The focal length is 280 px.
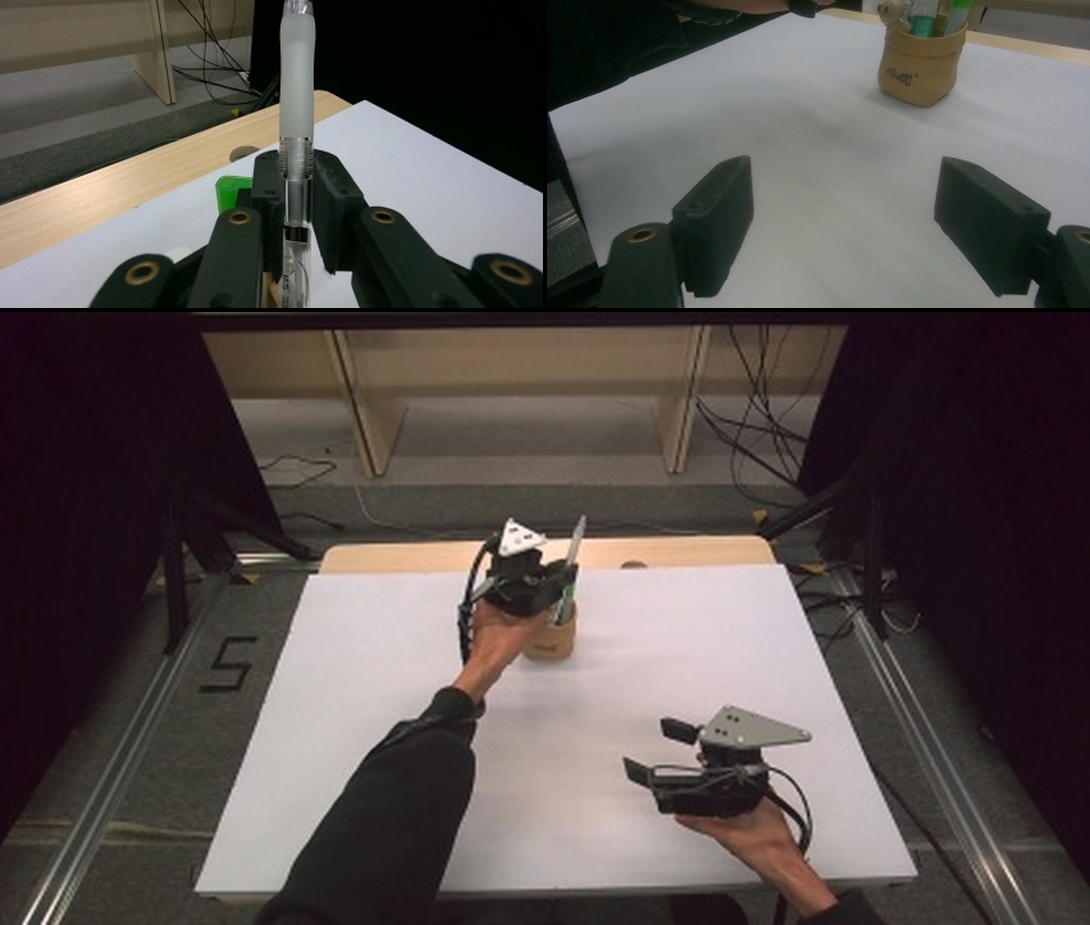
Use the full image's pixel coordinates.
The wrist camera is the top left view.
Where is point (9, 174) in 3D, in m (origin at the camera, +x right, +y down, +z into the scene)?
(-1.100, 0.088, 1.160)

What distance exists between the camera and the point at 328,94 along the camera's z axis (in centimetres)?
53.9

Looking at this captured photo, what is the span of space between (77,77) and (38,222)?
1961 millimetres

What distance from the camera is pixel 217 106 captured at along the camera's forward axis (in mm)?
1729

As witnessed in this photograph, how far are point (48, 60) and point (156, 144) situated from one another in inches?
22.47

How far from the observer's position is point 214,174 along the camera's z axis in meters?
0.323

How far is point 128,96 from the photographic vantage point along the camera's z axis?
1709 mm

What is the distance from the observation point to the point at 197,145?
0.391m

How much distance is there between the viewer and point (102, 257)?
235 mm

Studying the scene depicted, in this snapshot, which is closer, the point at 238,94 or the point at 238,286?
the point at 238,286

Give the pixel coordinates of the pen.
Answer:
(296,121)

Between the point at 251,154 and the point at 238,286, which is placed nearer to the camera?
the point at 238,286

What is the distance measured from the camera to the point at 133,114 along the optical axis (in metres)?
1.569

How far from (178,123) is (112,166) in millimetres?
1263

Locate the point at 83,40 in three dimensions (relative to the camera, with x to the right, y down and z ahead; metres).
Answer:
(-0.845, -0.512, 1.242)

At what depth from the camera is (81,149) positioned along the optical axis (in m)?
1.316

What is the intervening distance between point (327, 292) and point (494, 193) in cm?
26.4
